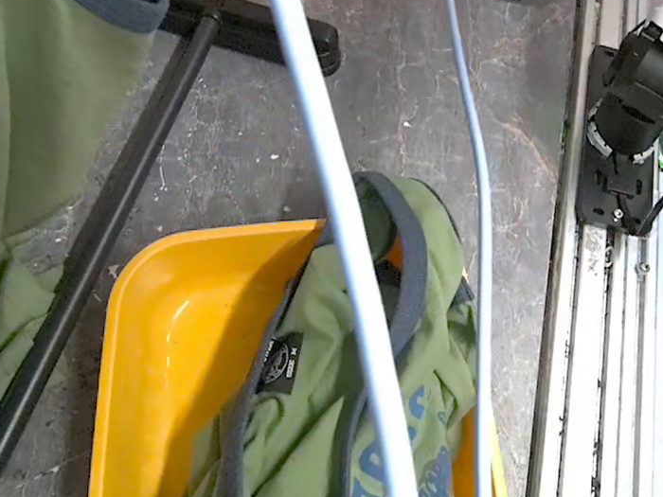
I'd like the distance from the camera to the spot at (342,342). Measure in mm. 430 mm, roughly.
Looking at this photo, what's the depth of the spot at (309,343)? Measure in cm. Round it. I'd estimate 43 cm.
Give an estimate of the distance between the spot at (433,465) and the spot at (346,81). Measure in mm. Somewhere around 353 mm.
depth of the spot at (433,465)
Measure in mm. About 410 mm.
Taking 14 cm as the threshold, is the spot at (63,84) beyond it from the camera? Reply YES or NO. YES
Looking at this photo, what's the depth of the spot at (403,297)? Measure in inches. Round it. Depth: 15 in.
